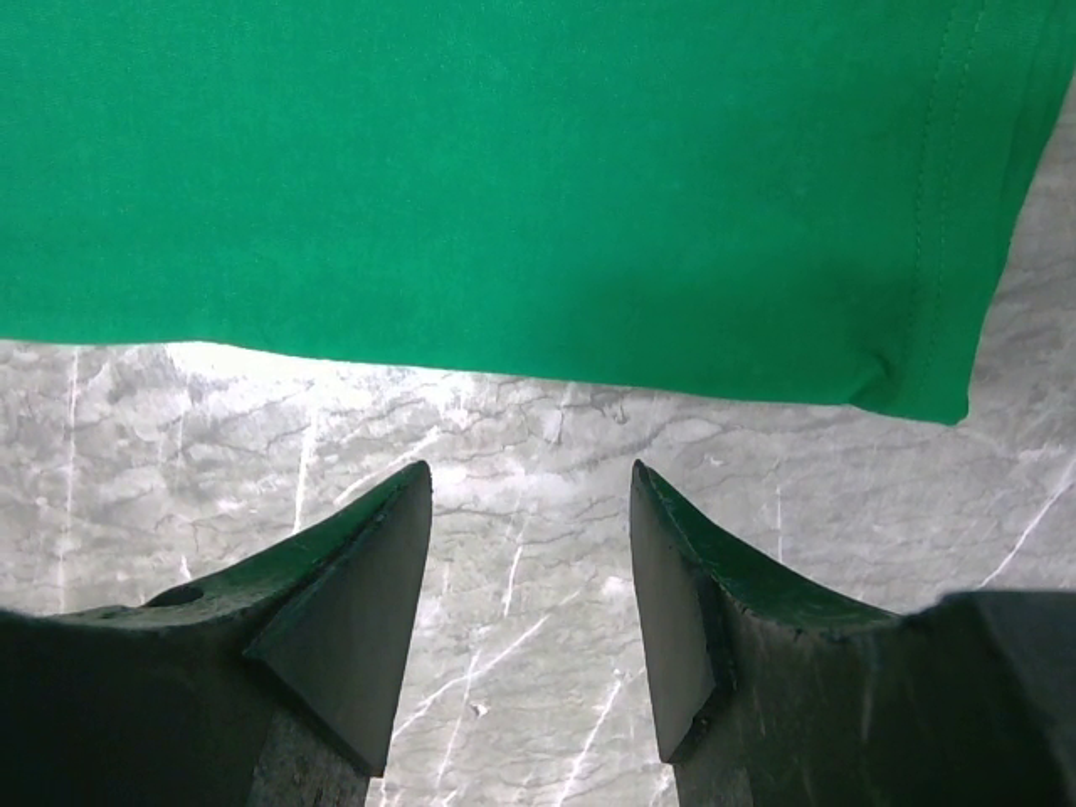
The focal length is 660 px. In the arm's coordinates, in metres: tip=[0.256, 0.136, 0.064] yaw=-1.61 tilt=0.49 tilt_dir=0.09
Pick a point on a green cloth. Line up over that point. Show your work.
Green cloth: at (752, 200)
Where the gripper would land: (549, 391)
Offset right in the image ~ 0.054 m
Offset up in the image ~ 0.055 m
Image right, in the arm's axes = (cos(yaw), sin(yaw)) = (cos(-1.61), sin(-1.61)) = (-0.039, -0.999)
Image up, in the arm's axes = (-sin(yaw), cos(yaw)) = (0.999, -0.039)
Move = offset right * image right + offset up * image up = 0.054 * (-0.039, -0.999) + 0.055 * (0.999, -0.039) = (0.053, -0.056) m
New position = tip + move = (0.256, 0.136) + (0.053, -0.056) = (0.309, 0.080) m
Distance to move = sqrt(0.053**2 + (-0.056)**2) = 0.077 m
Lined up before moving (within 0.02 m)? 0.077 >= 0.02, so no
